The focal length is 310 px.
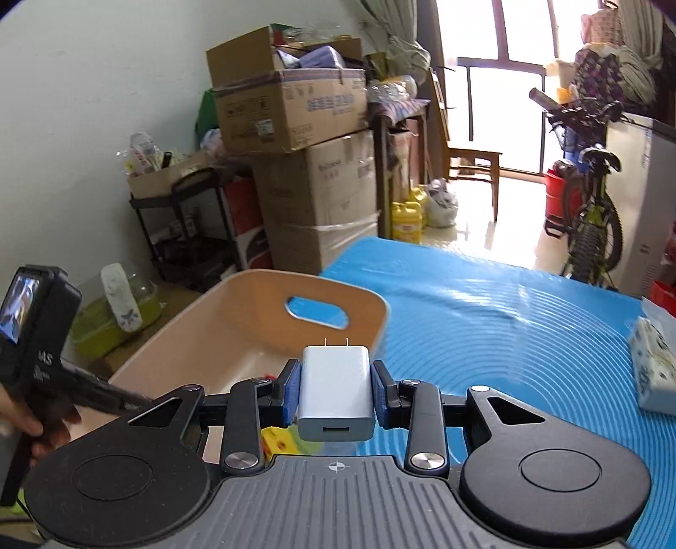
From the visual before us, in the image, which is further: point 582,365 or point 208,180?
point 208,180

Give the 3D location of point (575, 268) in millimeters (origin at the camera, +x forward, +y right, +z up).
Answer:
(497, 480, 59)

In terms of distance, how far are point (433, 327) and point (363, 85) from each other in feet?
3.111

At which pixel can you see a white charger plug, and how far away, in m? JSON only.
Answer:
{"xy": [335, 388], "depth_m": 0.118}

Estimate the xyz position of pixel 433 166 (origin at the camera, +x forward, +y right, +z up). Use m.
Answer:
(1.769, 0.600, 0.811)

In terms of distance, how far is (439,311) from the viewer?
0.439 m

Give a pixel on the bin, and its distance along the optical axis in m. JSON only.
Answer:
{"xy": [253, 304], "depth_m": 0.376}

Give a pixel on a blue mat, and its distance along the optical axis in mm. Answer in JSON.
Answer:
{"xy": [507, 321], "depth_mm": 402}

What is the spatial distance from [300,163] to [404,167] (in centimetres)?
81.8

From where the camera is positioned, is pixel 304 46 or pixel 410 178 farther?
pixel 410 178

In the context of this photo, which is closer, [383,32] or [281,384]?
[281,384]

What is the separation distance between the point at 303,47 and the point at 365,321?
1116 millimetres

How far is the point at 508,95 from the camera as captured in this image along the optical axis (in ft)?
6.790

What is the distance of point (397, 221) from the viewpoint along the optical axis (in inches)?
55.68

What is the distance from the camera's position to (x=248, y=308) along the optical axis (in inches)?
14.77

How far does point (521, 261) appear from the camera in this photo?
136.2cm

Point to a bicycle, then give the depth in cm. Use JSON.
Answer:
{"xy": [591, 211], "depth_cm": 68.1}

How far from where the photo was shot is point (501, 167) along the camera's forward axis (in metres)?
2.468

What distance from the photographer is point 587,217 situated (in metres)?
0.681

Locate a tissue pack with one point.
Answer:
(652, 371)

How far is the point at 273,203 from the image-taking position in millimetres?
983

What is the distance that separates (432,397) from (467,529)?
49mm
